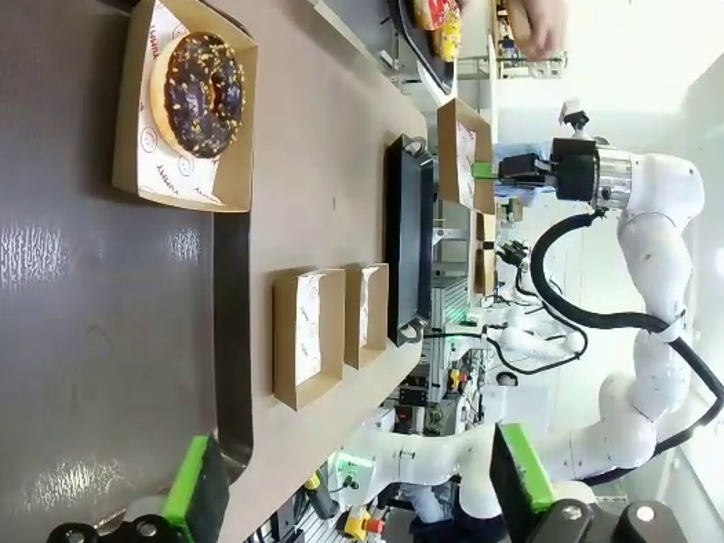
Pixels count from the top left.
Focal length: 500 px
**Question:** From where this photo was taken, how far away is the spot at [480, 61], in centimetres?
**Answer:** 394.2 cm

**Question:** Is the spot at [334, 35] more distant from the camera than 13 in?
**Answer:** yes

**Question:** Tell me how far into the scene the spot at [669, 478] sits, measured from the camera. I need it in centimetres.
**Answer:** 338.9 cm

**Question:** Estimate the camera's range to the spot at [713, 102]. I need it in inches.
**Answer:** 115.0 in

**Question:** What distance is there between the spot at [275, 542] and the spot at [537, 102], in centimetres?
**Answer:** 422.2 cm

